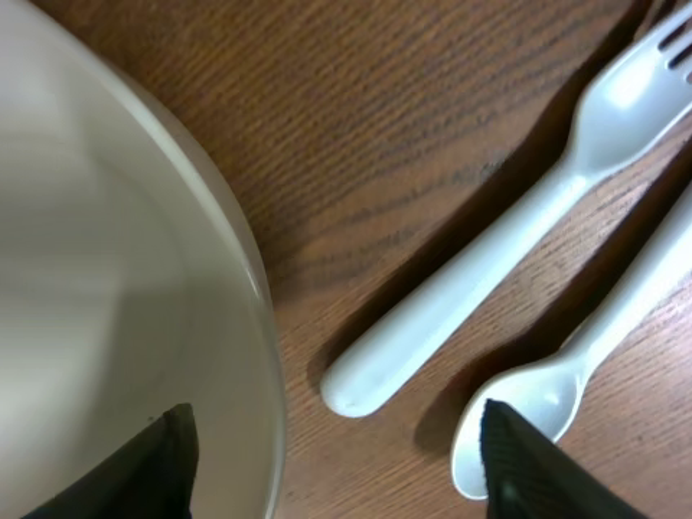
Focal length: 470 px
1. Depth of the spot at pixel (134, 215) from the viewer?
The depth is 136 millimeters.
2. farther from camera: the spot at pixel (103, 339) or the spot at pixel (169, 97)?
I think the spot at pixel (103, 339).
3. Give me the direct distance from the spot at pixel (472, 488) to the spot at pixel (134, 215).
approx 139 millimeters
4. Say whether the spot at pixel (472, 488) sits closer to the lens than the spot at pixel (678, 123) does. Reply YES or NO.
NO
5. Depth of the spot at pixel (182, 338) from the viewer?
That's 147 millimeters.
